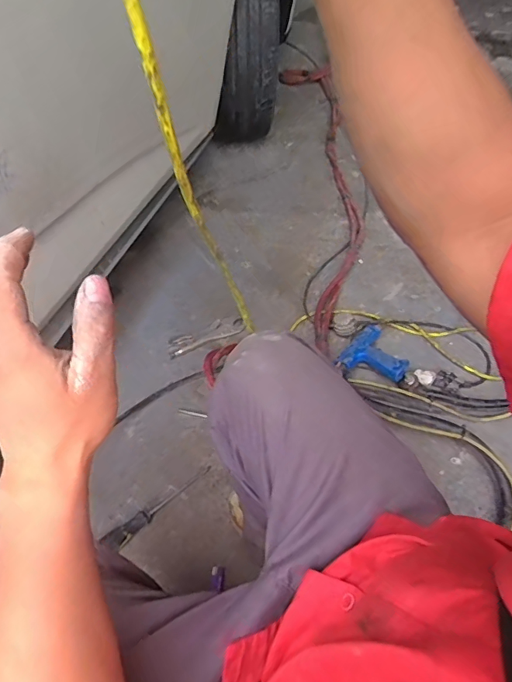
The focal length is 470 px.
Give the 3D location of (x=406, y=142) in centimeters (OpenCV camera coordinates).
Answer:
(9.2, -12.0, 28.3)

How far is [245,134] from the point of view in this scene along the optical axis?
1.45 meters

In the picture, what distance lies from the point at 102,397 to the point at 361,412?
12.99 inches

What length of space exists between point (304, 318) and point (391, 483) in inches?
30.01

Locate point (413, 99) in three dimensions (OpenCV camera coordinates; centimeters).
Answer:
(9.0, -13.8, 26.6)

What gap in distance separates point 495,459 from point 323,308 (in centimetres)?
51.7

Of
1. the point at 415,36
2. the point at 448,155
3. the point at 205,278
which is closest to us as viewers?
the point at 415,36

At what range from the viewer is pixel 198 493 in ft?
3.05

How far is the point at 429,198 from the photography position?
11.76 inches

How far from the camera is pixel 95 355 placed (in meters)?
0.27

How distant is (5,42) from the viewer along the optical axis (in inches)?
20.90

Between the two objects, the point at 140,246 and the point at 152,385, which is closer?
the point at 152,385

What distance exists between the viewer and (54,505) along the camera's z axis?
0.27 metres

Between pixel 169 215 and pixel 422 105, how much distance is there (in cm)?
106.4

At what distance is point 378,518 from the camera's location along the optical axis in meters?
0.48

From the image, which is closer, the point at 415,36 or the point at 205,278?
the point at 415,36

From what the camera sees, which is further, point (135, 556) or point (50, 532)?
point (135, 556)

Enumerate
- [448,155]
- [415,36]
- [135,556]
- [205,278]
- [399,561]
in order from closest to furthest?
[415,36], [448,155], [399,561], [135,556], [205,278]

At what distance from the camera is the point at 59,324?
2.766 feet

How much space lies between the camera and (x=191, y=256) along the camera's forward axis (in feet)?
4.14

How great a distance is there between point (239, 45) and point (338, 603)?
4.445ft

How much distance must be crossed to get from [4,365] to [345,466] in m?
0.35

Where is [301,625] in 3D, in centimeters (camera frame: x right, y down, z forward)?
(4.1, 25.6, 41.9)
